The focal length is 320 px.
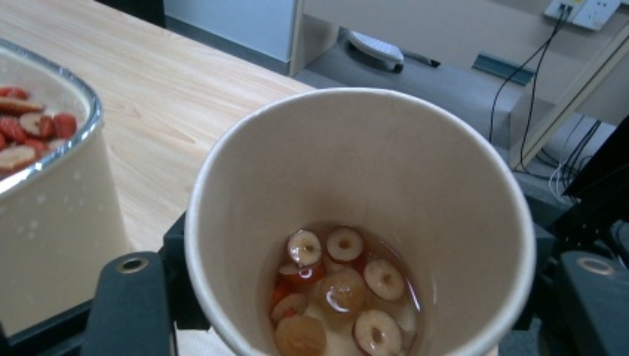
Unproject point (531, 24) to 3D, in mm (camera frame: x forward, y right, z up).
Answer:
(1100, 751, 528)

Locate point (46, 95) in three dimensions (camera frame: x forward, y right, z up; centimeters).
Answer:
(17.1, -14.3, 4.4)

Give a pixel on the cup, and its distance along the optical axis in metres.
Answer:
(356, 162), 0.119 metres

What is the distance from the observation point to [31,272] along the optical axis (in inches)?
5.38

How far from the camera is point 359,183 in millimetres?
127

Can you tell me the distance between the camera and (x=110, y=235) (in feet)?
0.571

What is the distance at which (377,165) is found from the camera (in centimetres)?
11.7

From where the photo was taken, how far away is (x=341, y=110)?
0.101 meters

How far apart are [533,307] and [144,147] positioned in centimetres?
32.7

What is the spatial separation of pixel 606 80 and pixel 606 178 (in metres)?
0.357

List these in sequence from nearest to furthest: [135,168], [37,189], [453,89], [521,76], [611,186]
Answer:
[37,189]
[135,168]
[611,186]
[521,76]
[453,89]

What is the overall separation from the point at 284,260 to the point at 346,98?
0.071 metres

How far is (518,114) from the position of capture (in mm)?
1652

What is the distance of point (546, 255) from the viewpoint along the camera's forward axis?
0.071 m

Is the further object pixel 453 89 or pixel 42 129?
pixel 453 89

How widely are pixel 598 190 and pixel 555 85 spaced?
16.06 inches

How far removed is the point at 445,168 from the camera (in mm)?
93

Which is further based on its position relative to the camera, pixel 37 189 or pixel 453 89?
pixel 453 89
